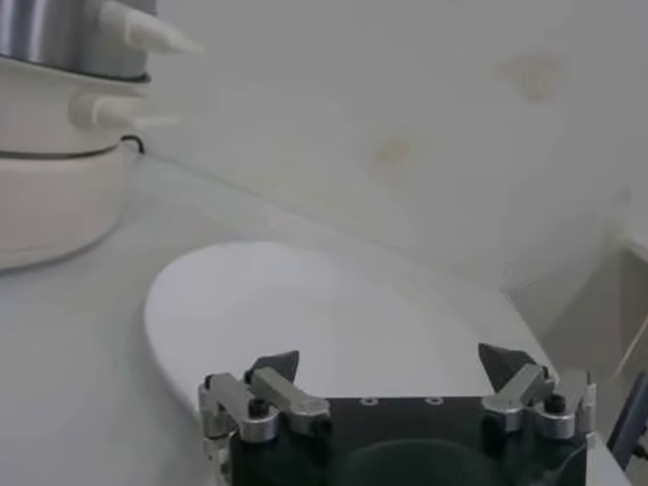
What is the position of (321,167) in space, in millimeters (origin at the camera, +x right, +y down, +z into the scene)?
(-2, -116, 702)

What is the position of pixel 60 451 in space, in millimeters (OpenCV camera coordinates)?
(-128, 102, 231)

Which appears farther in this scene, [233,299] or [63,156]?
[233,299]

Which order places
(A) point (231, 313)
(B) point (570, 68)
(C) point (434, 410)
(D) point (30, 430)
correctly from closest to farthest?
1. (C) point (434, 410)
2. (D) point (30, 430)
3. (A) point (231, 313)
4. (B) point (570, 68)

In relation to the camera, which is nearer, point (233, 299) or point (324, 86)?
point (233, 299)

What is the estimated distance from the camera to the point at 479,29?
623 millimetres

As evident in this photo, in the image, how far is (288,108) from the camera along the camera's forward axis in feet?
2.26

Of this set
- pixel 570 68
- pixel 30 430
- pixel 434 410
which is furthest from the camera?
pixel 570 68

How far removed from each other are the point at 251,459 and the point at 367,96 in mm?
608

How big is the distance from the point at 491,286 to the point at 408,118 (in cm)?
30.0

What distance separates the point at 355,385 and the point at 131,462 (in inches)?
6.42

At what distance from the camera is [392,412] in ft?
0.50

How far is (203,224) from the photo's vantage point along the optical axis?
548mm

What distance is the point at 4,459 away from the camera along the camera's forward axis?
220mm

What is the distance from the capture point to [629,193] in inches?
25.63

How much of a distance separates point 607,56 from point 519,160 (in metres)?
0.19

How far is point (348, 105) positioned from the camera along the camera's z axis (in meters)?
0.68

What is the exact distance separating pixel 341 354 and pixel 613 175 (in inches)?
21.37

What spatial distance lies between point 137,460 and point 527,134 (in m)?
0.64

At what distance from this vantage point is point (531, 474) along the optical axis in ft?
0.40

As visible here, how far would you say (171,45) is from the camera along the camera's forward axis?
0.32 m

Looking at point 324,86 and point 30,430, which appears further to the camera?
point 324,86

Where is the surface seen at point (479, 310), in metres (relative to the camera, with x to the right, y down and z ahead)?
(0.213, 0.092, 0.593)
